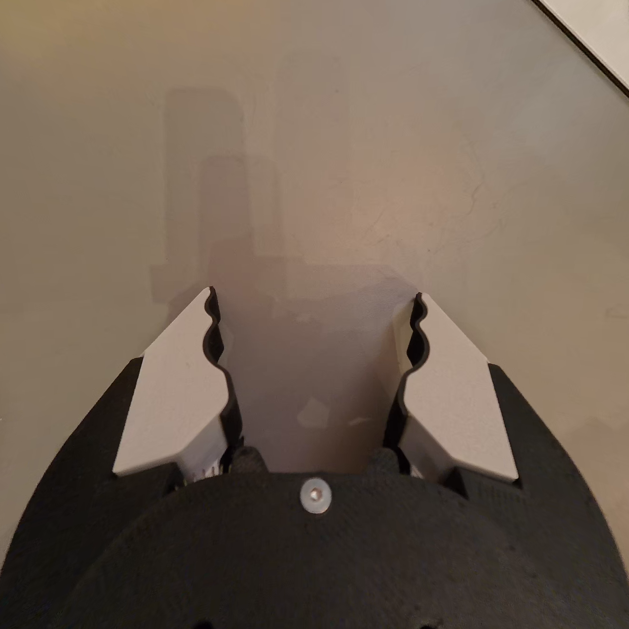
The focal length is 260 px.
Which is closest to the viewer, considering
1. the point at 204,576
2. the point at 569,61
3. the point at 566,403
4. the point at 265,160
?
the point at 204,576

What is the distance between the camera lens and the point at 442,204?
0.534 feet

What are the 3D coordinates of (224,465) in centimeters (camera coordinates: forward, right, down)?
(12.8, -4.4, 7.3)

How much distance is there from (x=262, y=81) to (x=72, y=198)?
145 millimetres

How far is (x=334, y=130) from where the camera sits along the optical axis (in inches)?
6.87

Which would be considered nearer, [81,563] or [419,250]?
[81,563]

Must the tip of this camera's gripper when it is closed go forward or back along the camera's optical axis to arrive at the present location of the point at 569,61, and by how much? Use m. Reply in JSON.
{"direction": "forward", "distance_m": 0.037}

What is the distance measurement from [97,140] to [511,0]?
0.320 metres

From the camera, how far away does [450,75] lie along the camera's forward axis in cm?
18.6

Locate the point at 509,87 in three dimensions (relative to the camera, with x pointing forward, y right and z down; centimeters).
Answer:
(18.4, 13.6, -15.8)

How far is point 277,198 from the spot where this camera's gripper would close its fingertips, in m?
0.062

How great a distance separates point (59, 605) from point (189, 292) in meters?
0.126

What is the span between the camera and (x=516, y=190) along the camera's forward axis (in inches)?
6.52

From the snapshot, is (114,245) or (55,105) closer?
(114,245)

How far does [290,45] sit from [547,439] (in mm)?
268

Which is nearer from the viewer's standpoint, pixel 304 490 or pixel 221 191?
pixel 304 490

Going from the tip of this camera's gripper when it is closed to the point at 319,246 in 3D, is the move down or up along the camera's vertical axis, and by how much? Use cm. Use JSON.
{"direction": "up", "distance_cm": 2.5}

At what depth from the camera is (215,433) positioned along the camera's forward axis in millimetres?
67

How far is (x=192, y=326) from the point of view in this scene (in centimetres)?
10.0

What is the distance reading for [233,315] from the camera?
0.479ft

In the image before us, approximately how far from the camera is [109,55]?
18.6cm

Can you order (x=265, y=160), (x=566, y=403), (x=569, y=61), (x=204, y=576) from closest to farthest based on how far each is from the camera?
(x=204, y=576), (x=566, y=403), (x=265, y=160), (x=569, y=61)

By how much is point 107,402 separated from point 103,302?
0.102m

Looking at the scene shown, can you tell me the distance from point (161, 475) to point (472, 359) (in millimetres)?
92

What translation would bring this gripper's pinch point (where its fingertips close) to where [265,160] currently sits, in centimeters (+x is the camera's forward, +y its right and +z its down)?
(1.6, -3.2, -8.4)

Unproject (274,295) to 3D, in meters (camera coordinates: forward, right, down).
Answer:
(0.149, -0.023, -0.011)

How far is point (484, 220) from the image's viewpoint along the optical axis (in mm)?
161
